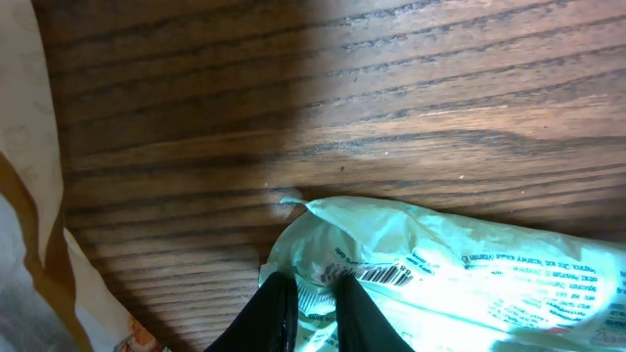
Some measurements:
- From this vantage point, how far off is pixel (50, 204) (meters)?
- It's roughly 0.070 m from the lens.
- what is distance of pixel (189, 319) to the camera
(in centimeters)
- Somewhere near 10.6 cm.
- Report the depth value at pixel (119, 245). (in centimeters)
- About 8.8 cm.
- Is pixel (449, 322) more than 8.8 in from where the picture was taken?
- No.
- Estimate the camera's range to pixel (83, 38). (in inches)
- 2.5 in from the camera.
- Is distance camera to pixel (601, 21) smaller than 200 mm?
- Yes.
